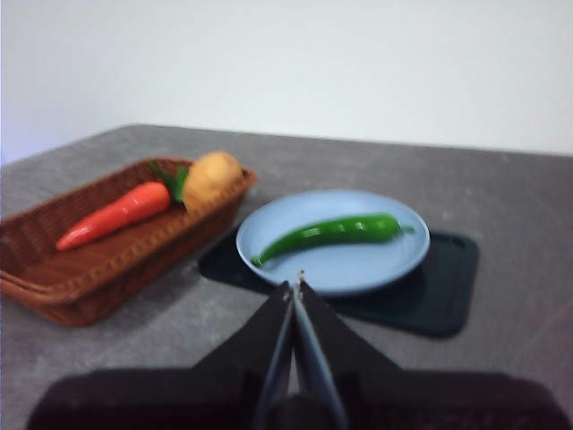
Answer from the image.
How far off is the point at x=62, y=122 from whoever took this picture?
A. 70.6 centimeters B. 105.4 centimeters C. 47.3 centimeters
B
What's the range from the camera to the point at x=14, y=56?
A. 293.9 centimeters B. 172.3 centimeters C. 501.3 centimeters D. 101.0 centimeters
D
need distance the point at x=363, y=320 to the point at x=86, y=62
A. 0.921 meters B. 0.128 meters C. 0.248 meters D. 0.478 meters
A
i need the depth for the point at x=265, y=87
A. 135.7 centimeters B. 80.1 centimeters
B
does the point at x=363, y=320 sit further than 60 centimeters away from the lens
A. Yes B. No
B
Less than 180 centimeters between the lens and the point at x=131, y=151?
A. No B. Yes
B
